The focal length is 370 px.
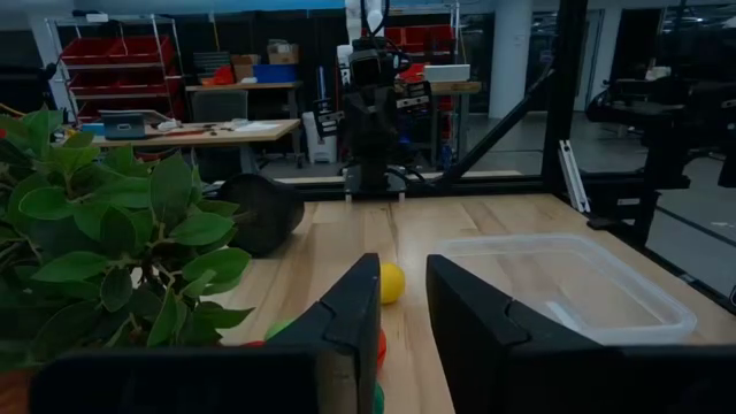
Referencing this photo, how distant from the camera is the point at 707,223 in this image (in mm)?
2858

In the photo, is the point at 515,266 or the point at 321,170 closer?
the point at 515,266

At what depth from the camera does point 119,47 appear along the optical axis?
431.4cm

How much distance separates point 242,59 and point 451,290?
5.11 metres

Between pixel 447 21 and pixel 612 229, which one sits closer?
pixel 612 229

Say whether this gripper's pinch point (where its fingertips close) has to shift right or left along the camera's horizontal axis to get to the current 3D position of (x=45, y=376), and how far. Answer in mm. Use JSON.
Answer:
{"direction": "left", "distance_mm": 41}

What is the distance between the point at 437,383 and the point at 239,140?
6.716 feet

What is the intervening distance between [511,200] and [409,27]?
376.6 cm

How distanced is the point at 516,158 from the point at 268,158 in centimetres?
260.3

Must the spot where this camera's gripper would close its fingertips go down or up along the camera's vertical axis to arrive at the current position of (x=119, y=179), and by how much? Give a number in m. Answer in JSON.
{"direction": "up", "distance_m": 0.041}

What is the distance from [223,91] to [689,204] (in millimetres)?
4081

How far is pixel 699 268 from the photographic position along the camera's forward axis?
2.20 m

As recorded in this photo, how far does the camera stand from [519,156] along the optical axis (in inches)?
139.88

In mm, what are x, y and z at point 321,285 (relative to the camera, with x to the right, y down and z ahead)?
(-62, 93, 468)

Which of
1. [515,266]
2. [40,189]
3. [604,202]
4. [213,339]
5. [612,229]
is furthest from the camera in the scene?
[604,202]

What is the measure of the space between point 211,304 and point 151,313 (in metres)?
0.06

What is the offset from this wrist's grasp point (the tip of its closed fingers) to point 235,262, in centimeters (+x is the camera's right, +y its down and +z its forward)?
(-10.7, 1.8, 15.7)

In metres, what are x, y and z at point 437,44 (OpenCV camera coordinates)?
(0.675, -1.689, 3.751)

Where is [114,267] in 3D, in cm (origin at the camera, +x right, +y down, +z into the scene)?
(-15.4, 3.4, 22.2)

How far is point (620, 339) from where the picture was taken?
0.904 ft

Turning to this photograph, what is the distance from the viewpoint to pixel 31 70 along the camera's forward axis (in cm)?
256.0

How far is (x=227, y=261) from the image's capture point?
263mm

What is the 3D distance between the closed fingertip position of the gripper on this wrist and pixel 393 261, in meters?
0.41

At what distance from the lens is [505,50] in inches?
186.36

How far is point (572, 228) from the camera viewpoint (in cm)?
61.1

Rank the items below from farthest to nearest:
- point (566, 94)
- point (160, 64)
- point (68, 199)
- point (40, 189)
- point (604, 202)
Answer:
point (160, 64) → point (604, 202) → point (566, 94) → point (68, 199) → point (40, 189)

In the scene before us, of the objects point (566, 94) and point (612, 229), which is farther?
point (566, 94)
